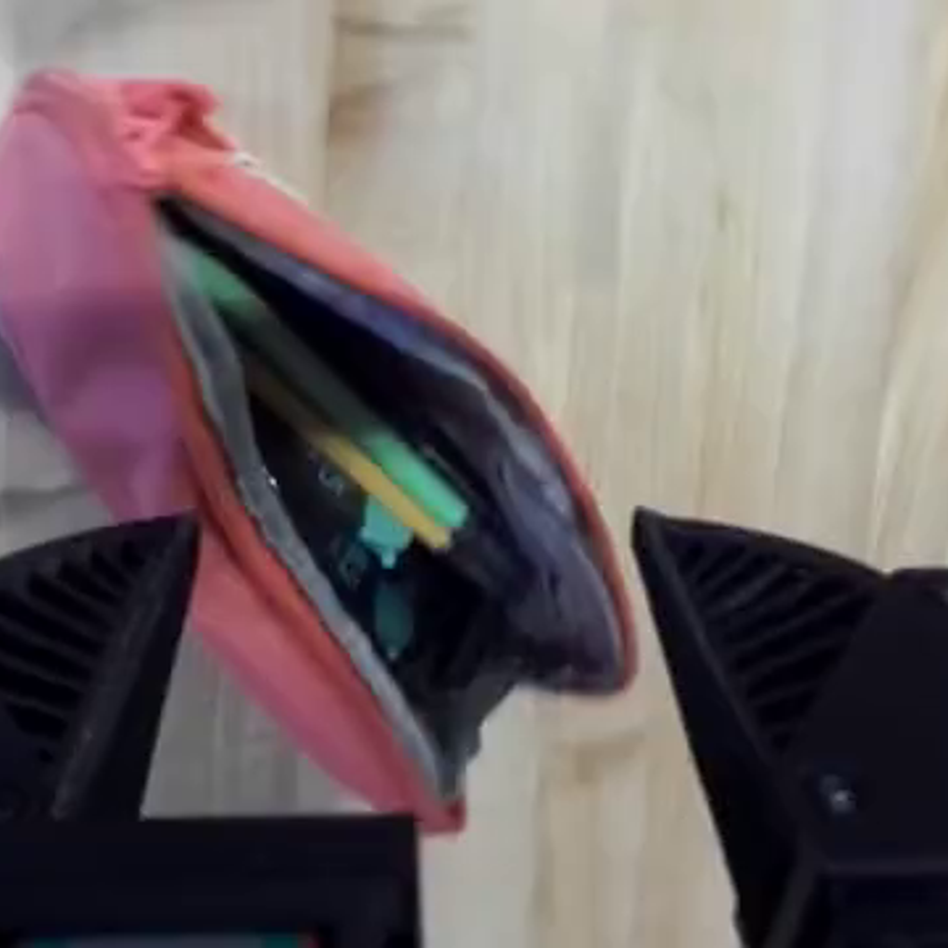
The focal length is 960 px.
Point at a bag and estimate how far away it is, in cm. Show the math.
Position in the image: (383, 606)
Edges: (15, 106), (511, 686)
Size in pixels = sqrt((511 - 15)^2 + (686 - 106)^2) = 763 px
True size ≈ 21.8 cm
Distance = focal length * true size / size in pixels = 960 * 21.8 / 763 = 27.4 cm
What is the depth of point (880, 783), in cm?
11.0
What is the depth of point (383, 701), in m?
0.255
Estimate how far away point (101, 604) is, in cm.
15.5
